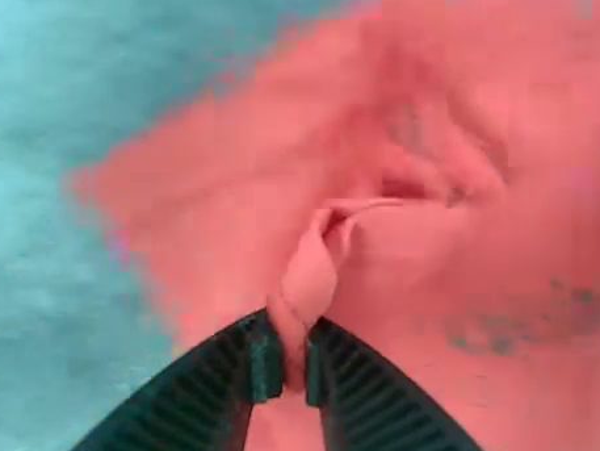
The z-distance from the camera to the red shirt at column 529, row 310 is 172 millimetres.
Along the camera's viewing axis, the point at column 55, row 46 is 159 millimetres out.
The point at column 452, row 158 lies at roughly 154 millimetres from the camera.
The point at column 36, row 214 sits 177 millimetres from the camera.
